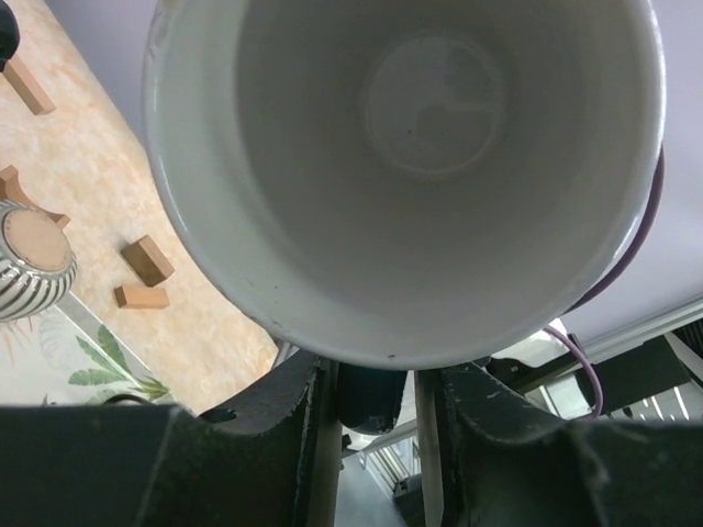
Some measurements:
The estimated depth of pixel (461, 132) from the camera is 12 cm.
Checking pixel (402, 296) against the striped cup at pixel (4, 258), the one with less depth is pixel (402, 296).
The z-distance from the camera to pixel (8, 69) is 59 cm.
